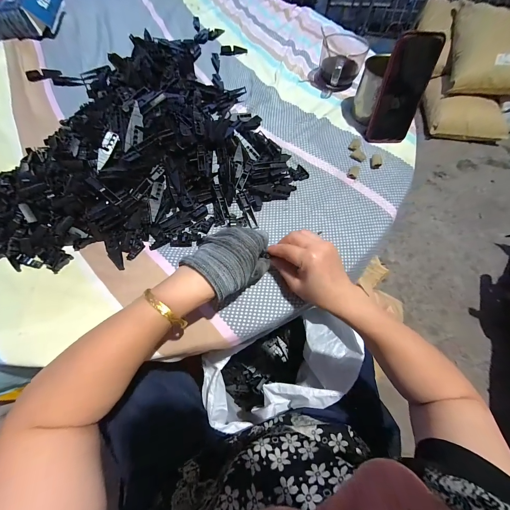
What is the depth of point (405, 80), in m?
0.416
